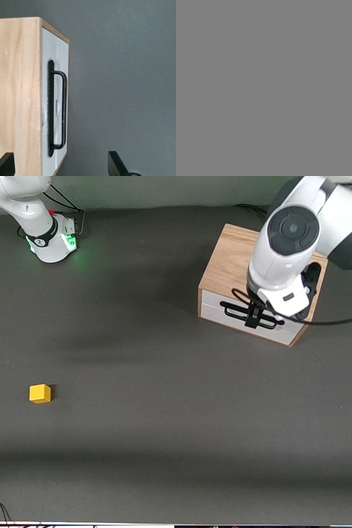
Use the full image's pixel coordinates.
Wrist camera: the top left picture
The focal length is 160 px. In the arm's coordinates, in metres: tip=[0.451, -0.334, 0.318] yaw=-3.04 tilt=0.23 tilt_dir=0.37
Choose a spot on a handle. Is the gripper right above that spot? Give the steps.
Handle: pixel (64, 110)
Going straight down, the gripper lands at: (92, 106)
Gap right in the picture: about -0.049 m
Gap up in the picture: about 0.013 m, after correcting for the viewing angle (in raw pixels, the point is below the landing spot)
Picture right, in the arm's axes = (cos(yaw), sin(yaw)) = (cos(-3.04), sin(-3.04)) = (-0.995, -0.101)
Picture up, in the arm's axes = (-sin(yaw), cos(yaw)) = (0.101, -0.995)
Move = gap right * picture right + gap up * picture up = -0.049 * (-0.995, -0.101) + 0.013 * (0.101, -0.995) = (0.050, -0.008) m
New position = tip + move = (0.451, -0.334) + (0.050, -0.008) = (0.501, -0.342) m
Distance to move = sqrt(0.050^2 + (-0.008)^2) = 0.051 m
Lined up (within 0.02 m)? 0.051 >= 0.02, so no
